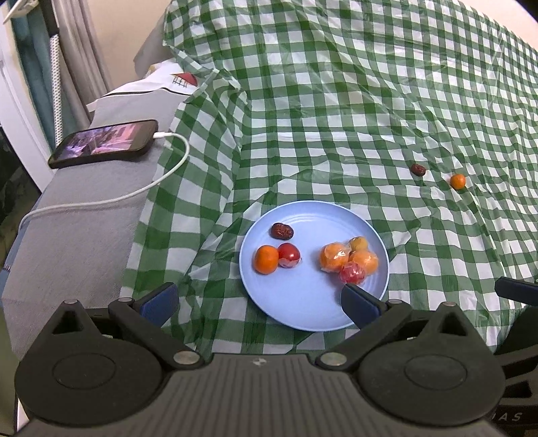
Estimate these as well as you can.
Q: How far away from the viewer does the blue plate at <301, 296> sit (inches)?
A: That's 11.9 in.
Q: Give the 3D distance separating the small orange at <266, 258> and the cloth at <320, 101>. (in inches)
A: About 17.0 in, straight-line.
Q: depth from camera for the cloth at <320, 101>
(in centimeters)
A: The camera is 53.9 cm from the cloth at <320, 101>.
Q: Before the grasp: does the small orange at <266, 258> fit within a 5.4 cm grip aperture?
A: Yes.
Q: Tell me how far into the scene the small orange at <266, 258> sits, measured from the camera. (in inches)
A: That's 12.1 in.
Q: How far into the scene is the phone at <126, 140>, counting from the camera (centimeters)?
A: Somewhere near 26.7 cm.
